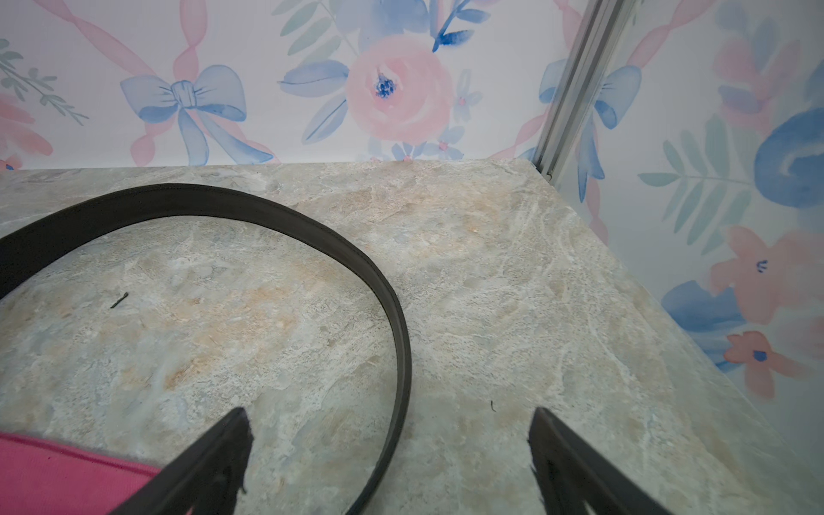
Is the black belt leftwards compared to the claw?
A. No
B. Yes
B.
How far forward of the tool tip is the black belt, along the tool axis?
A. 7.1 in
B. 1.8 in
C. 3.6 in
A.
